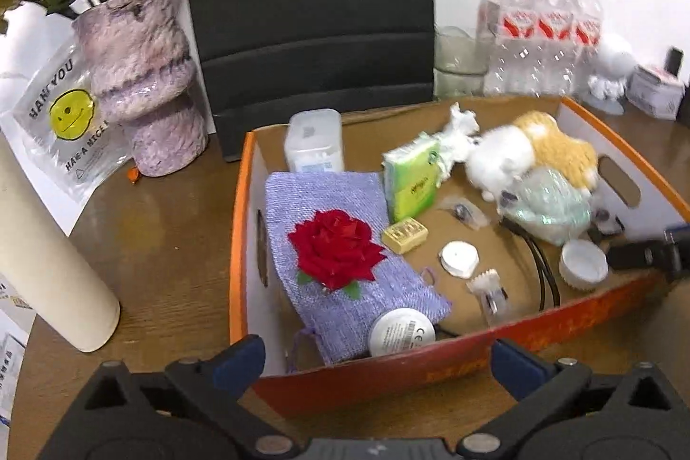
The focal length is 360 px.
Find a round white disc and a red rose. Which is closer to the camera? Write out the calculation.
Round white disc: pixel (402, 331), depth ≈ 19.8 cm
Red rose: pixel (335, 248), depth ≈ 21.9 cm
Depths: 19.8 < 21.9
Answer: round white disc
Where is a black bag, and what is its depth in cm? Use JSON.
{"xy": [309, 24], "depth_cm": 29.6}
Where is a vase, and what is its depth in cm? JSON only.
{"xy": [142, 76], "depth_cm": 27.7}
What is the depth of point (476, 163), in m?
0.29
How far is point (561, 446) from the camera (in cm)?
5.4
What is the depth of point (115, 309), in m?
0.24
